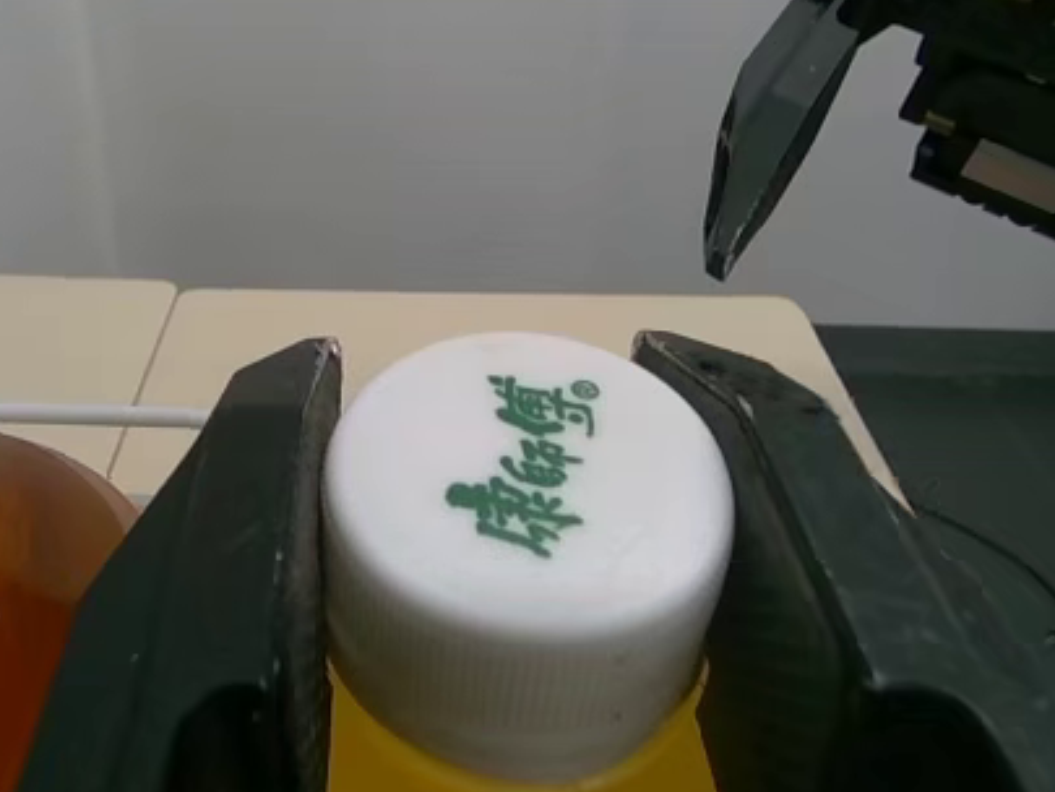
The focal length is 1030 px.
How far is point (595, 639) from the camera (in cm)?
6.6
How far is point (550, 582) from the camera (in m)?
0.067
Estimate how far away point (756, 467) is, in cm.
7.3
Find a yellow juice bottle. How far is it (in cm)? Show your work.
Position in the image: (530, 509)
Edge pixels: (329, 613), (709, 613)
Size in the image = 709 - 329 = 380 px
True size: about 2.6 cm
Distance from the camera = focal length * true size / size in the image = 1030 * 2.6 / 380 = 7.0 cm
